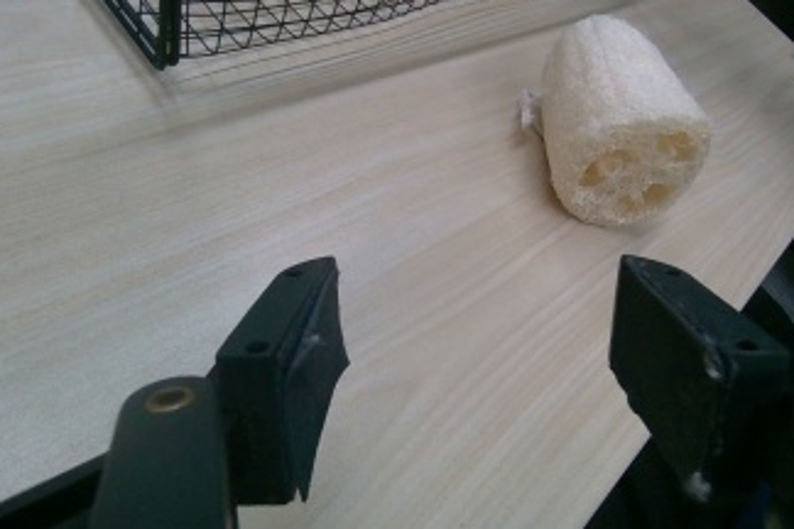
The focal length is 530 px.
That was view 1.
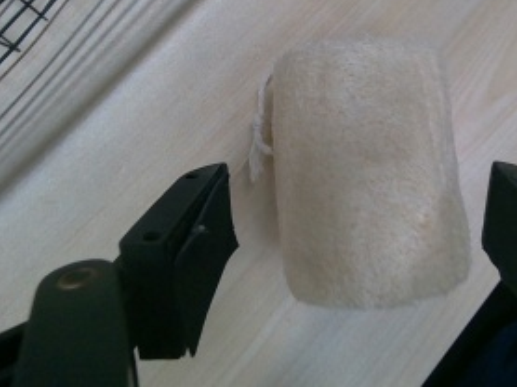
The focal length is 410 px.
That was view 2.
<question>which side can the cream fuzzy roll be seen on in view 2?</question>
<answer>Right</answer>
